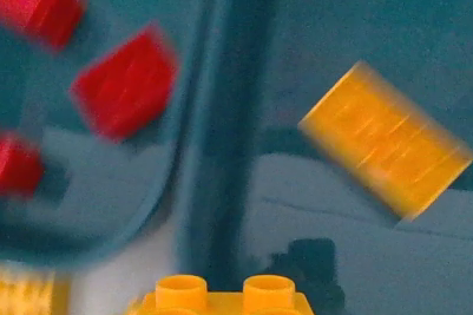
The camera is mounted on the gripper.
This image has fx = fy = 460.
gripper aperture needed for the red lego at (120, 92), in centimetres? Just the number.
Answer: 3.7
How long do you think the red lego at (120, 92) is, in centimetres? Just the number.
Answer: 5.2
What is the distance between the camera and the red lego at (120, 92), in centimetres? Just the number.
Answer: 22.3
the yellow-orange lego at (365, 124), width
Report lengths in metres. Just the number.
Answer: 0.064
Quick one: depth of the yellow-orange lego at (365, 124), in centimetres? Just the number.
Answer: 19.9
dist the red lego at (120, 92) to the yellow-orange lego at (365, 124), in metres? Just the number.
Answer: 0.114
